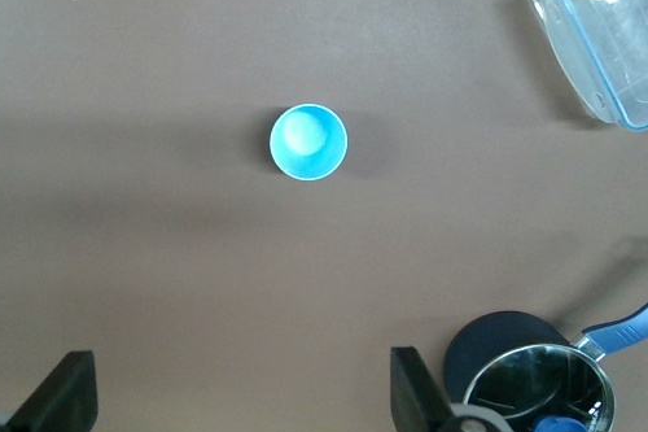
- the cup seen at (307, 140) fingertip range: 43 centimetres.
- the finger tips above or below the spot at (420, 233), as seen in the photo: Below.
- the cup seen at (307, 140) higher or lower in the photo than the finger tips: Higher.
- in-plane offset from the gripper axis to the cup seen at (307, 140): Right: 5 centimetres, then up: 5 centimetres.
